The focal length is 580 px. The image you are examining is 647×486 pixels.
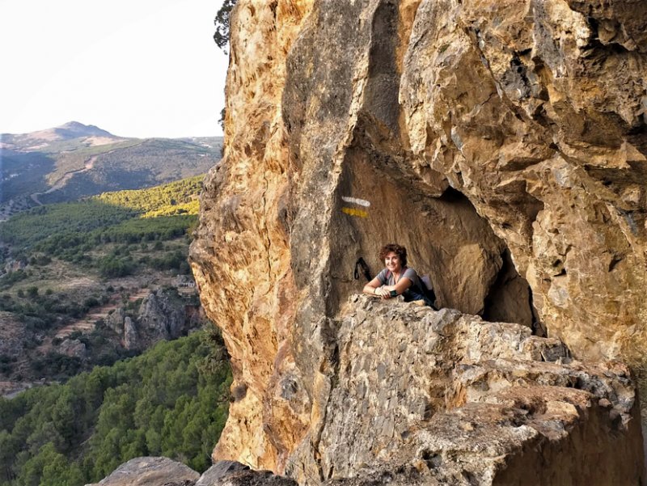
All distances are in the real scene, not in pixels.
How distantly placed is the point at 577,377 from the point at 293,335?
5.94 metres

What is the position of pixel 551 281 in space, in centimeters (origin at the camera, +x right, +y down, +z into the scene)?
(300, 51, 759)

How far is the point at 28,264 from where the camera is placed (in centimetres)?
7619

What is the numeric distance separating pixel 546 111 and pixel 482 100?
139 cm

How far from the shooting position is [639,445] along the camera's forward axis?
17.1ft

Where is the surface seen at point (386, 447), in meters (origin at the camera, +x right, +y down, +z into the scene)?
(0.61, 1.99, 5.62)

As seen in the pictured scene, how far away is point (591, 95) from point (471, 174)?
2.99 meters

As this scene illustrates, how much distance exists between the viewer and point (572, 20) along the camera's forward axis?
4.39m

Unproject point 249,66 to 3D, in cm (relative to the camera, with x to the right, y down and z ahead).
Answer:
(-185, -440, 1439)

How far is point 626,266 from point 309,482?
201 inches

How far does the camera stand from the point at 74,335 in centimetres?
5875

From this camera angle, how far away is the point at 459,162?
780 cm

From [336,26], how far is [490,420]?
301 inches

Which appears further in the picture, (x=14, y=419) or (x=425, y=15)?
(x=14, y=419)

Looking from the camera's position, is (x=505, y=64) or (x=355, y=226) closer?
(x=505, y=64)

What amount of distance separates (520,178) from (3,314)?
211 feet

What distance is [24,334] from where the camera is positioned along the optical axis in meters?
58.7

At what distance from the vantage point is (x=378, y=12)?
9070 millimetres

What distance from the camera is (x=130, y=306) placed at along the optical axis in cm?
6253

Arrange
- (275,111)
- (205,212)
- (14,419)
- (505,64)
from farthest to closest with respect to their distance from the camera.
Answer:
1. (14,419)
2. (205,212)
3. (275,111)
4. (505,64)

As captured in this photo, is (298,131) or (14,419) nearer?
(298,131)

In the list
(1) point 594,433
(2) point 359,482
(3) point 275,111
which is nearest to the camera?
(2) point 359,482

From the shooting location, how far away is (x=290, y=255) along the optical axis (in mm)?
11383
